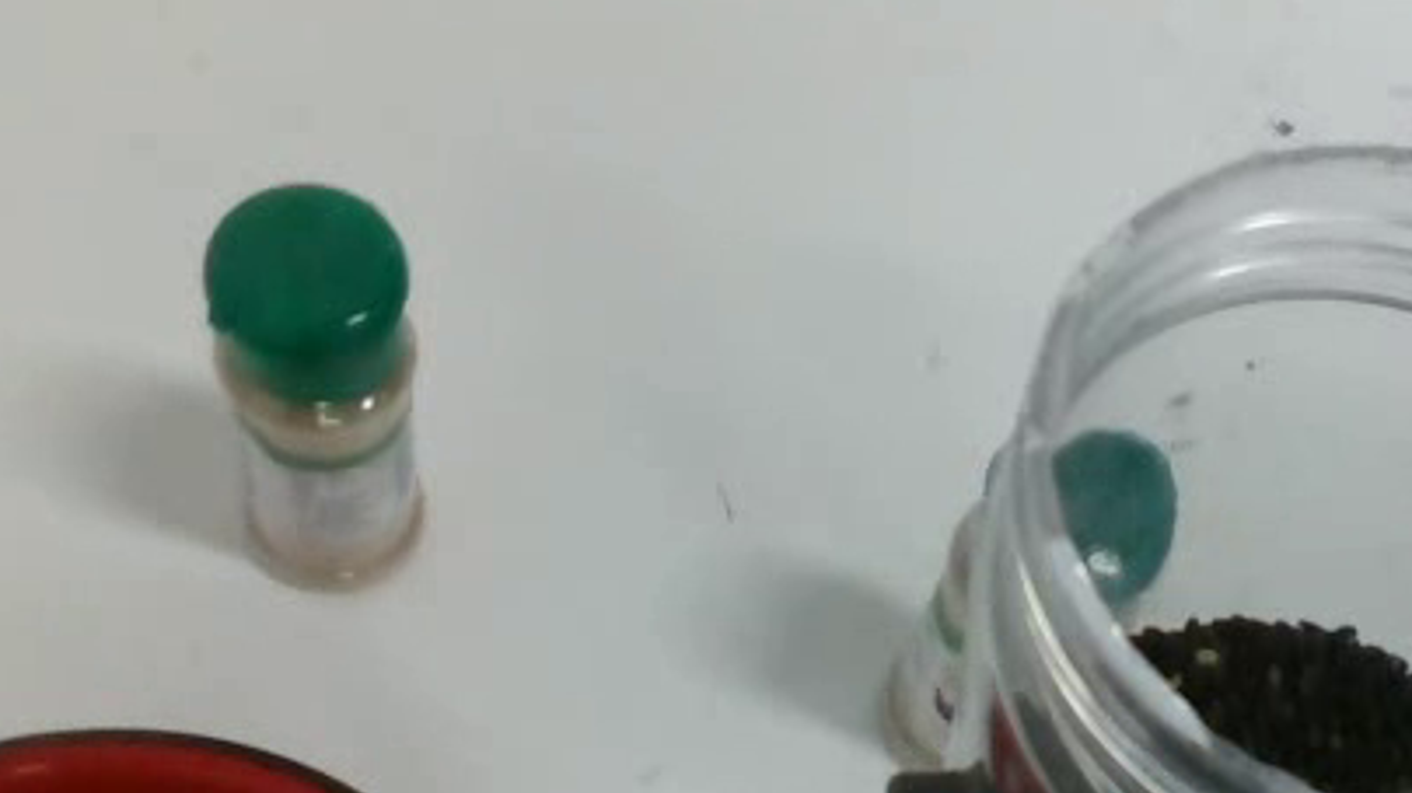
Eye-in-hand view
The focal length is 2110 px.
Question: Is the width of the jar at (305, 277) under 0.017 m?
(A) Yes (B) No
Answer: (B) No

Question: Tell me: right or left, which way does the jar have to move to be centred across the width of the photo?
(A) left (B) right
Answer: (B) right

